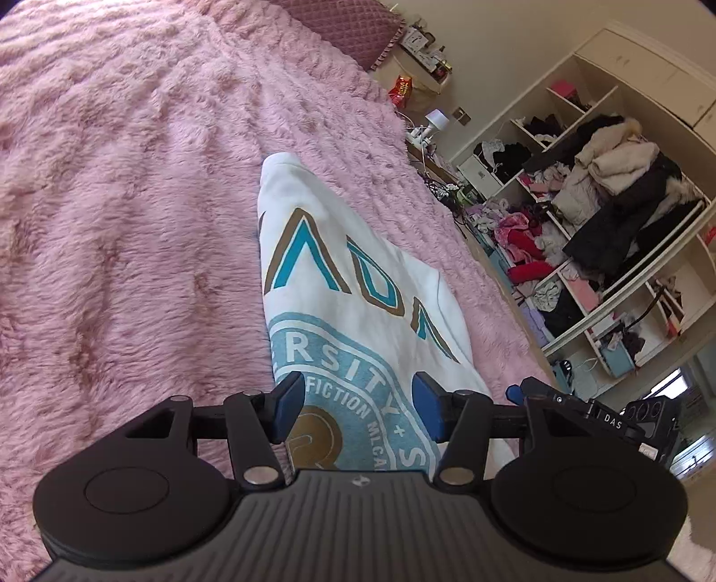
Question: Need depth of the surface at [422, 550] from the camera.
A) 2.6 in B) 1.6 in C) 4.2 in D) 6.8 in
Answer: B)

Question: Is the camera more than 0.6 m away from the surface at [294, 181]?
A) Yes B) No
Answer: B)

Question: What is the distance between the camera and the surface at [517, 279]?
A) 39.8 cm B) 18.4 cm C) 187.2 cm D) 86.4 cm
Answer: C)

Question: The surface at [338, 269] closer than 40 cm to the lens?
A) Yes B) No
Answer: A)

